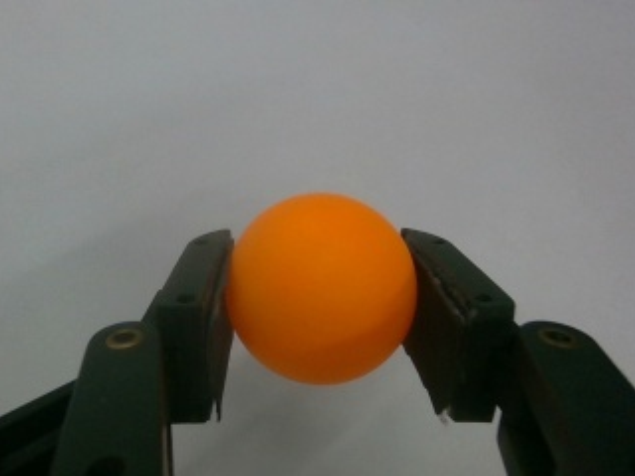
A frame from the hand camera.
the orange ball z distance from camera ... 3 inches
